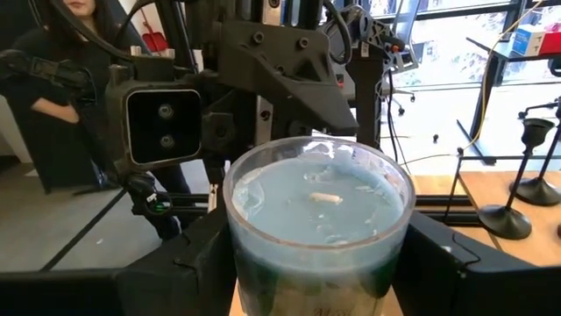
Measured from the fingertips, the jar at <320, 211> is 0.032 m away.
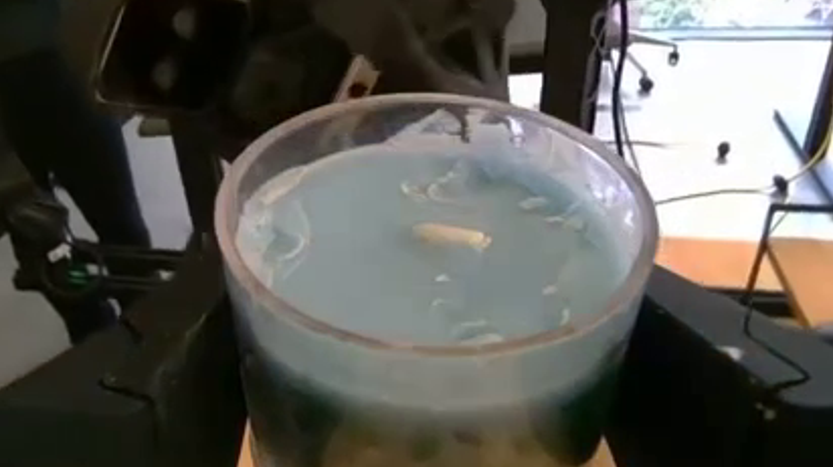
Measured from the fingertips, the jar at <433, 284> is 0.033 m away.
